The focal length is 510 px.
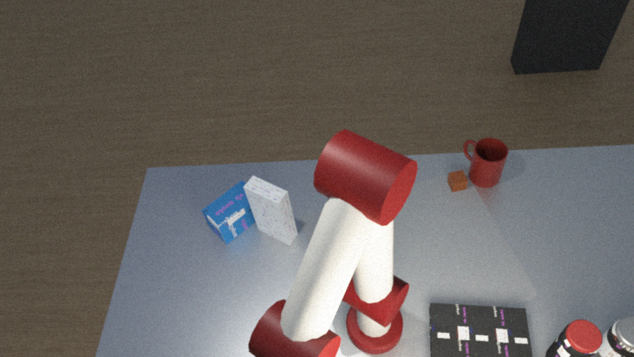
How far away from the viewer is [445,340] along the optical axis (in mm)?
1016

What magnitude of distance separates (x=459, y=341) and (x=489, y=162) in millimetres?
415

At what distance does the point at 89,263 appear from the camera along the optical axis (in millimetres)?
2232

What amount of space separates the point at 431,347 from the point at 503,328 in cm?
14.9

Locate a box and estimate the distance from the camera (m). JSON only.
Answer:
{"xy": [230, 213], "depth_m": 1.183}

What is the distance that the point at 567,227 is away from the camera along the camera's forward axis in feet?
3.83

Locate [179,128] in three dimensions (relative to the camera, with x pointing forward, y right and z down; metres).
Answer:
(2.687, -0.731, -0.265)

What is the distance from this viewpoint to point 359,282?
0.83m

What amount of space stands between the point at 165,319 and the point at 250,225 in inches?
11.43

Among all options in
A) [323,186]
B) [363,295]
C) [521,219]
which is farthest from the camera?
[521,219]

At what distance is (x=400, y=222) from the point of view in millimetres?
1218

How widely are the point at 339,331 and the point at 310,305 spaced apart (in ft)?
1.47

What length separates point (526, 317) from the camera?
3.372ft

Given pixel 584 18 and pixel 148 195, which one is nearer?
pixel 148 195

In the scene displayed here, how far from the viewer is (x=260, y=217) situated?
46.30 inches

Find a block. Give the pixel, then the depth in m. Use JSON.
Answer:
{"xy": [457, 180], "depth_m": 1.231}

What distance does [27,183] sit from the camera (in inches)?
100.50

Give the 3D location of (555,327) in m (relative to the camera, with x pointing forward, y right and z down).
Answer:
(1.033, 0.486, 0.304)

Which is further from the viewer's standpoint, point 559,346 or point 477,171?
point 477,171

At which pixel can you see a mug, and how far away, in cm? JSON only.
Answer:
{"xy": [484, 168], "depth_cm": 120.0}
